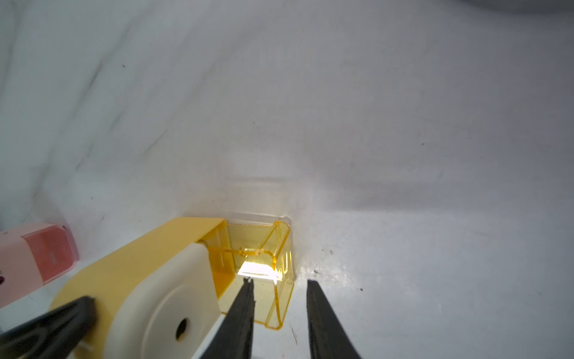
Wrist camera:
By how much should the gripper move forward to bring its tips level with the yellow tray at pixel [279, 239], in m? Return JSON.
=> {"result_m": 0.042}
